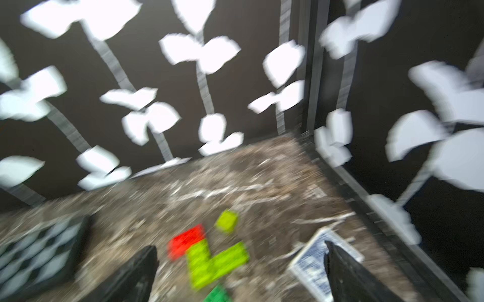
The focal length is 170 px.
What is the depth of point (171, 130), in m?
0.517
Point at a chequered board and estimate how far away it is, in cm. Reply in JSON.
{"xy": [39, 257], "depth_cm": 33.9}
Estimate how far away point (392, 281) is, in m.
0.250
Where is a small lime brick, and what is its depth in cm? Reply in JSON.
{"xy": [225, 223], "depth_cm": 34.4}
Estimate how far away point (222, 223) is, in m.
0.347
